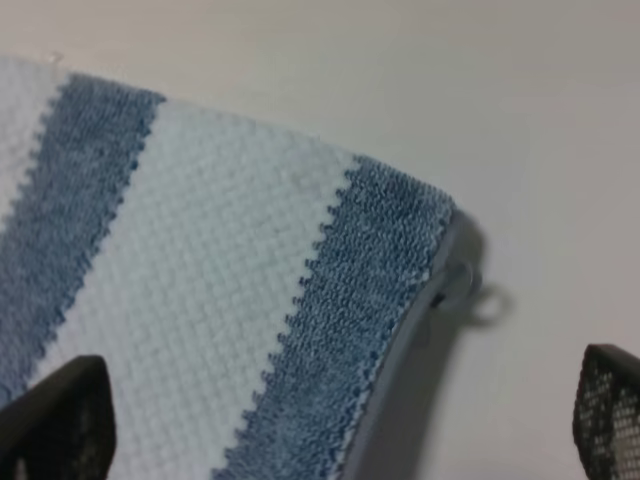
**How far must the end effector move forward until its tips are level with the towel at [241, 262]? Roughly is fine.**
Approx. 0.14 m.

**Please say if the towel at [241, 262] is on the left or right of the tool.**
Left, that's it.

